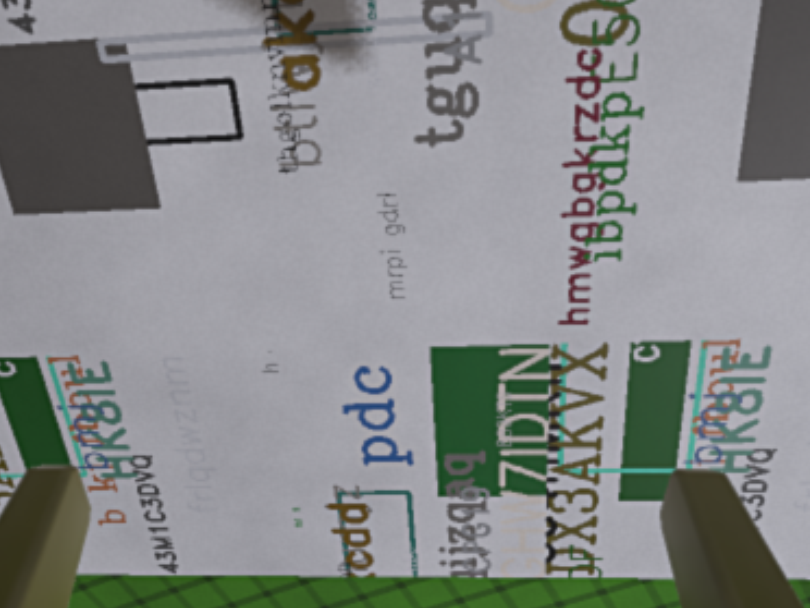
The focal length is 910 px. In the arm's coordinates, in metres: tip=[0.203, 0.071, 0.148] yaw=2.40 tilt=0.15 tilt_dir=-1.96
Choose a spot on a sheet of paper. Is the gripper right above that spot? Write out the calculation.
Sheet of paper: pixel (364, 144)
Going straight down, the gripper lands at: (391, 252)
Gap right in the picture ≈ -0.005 m
Gap up in the picture ≈ 0.024 m
Picture right, in the arm's axes = (cos(yaw), sin(yaw)) = (cos(2.40), sin(2.40)) = (-0.737, 0.675)
Picture up, in the arm's axes = (-sin(yaw), cos(yaw)) = (-0.675, -0.737)
Move = gap right · picture right + gap up · picture up = -0.005 · (-0.737, 0.675) + 0.024 · (-0.675, -0.737) = (-0.013, -0.021) m
New position = tip + move = (0.203, 0.071) + (-0.013, -0.021) = (0.190, 0.050) m
Distance to move = √((-0.013)² + (-0.021)²) = 0.025 m
Lined up (within 0.02 m)? 0.025 ≥ 0.02, so no
